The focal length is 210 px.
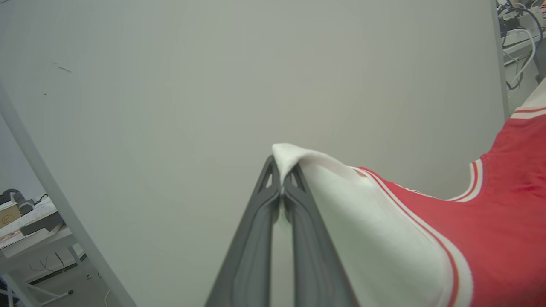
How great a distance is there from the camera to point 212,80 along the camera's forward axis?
1.229ft

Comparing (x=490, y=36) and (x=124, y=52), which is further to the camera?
(x=490, y=36)

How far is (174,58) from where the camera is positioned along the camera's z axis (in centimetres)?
35.3

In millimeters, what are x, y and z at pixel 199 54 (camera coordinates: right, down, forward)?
(-126, -162, 361)

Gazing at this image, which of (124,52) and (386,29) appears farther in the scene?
(386,29)

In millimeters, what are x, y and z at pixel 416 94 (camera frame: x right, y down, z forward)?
(340, -122, 482)

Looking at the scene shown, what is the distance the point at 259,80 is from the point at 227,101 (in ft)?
0.234

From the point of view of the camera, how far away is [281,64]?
39.9cm

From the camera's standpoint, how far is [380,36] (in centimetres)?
43.6

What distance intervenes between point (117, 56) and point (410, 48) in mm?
584

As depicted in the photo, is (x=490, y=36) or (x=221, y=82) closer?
(x=221, y=82)

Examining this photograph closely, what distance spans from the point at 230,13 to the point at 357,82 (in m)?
0.287

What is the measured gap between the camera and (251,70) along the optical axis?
0.386m

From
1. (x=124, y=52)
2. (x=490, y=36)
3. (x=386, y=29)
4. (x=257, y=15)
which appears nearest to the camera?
(x=124, y=52)

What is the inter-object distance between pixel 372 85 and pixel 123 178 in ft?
1.740

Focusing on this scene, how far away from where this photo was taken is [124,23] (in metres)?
0.327

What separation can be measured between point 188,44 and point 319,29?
24.9 cm

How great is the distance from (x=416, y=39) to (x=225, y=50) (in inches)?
16.60

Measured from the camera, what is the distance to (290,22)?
0.389 m

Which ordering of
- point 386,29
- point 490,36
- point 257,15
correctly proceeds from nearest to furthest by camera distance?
point 257,15, point 386,29, point 490,36

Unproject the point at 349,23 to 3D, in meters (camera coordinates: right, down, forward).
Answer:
(0.157, -0.251, 0.417)

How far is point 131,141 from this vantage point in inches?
14.21

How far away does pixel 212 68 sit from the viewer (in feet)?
1.214
